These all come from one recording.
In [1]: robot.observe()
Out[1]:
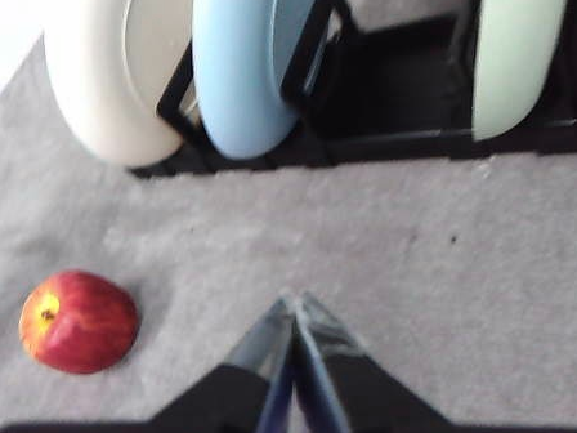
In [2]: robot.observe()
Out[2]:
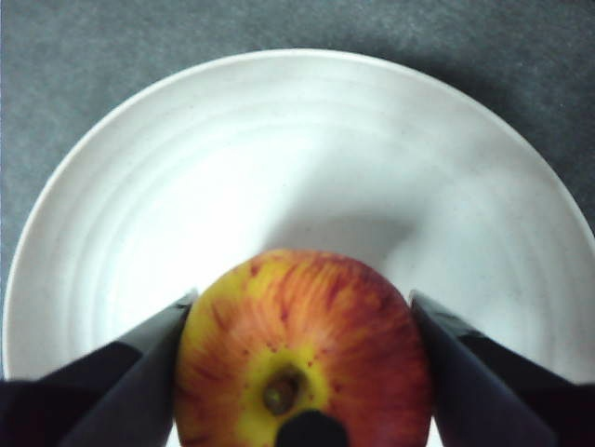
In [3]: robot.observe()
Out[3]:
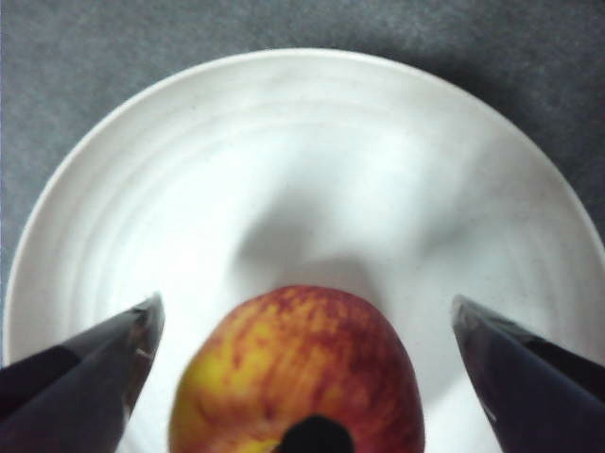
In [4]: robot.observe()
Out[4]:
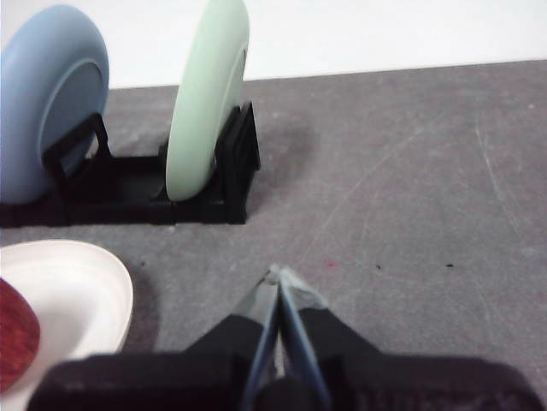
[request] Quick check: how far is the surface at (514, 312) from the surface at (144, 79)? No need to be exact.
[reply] Approx. 76 centimetres
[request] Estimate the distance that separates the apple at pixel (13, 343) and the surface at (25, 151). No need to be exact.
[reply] Approx. 17 centimetres
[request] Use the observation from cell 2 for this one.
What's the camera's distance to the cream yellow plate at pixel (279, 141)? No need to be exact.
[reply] Approx. 15 centimetres
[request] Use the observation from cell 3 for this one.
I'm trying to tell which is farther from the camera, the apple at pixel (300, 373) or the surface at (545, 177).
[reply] The surface at (545, 177)
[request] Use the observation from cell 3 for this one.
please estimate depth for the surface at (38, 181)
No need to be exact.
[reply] Approx. 17 centimetres
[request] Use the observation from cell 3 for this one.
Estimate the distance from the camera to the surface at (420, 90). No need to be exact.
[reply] Approx. 13 centimetres
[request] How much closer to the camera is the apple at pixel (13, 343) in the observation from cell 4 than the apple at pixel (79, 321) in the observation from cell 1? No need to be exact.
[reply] 17 centimetres
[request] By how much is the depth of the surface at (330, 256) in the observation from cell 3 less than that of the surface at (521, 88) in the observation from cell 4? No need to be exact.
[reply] 42 centimetres
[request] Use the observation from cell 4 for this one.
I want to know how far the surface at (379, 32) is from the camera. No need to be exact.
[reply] Approx. 70 centimetres
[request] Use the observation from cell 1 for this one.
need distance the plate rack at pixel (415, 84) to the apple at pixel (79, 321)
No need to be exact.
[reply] Approx. 28 centimetres
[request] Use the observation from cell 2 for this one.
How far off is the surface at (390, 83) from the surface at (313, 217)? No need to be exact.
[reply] Approx. 6 centimetres
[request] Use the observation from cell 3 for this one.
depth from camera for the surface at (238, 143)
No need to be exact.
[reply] Approx. 16 centimetres
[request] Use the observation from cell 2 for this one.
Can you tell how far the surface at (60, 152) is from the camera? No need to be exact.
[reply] Approx. 17 centimetres
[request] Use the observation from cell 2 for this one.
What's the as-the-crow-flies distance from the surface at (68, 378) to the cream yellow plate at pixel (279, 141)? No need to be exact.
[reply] Approx. 10 centimetres
